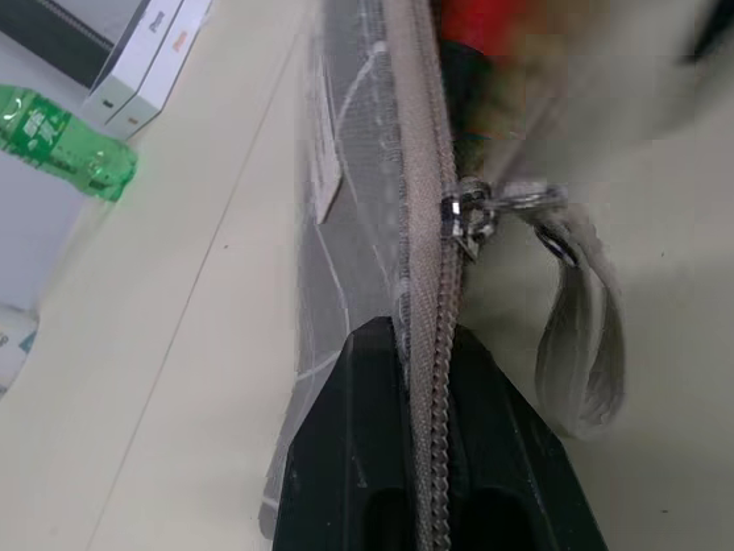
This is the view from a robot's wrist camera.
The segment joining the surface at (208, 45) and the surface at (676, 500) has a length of 20.3 in.
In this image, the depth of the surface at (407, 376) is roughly 2.7 in.
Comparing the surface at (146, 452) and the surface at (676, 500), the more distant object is the surface at (146, 452).
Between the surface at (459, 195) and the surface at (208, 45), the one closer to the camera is the surface at (459, 195).
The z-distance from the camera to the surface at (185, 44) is 21.3 in.
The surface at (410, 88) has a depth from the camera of 3.1 in.
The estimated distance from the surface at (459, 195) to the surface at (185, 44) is 22.0 in.
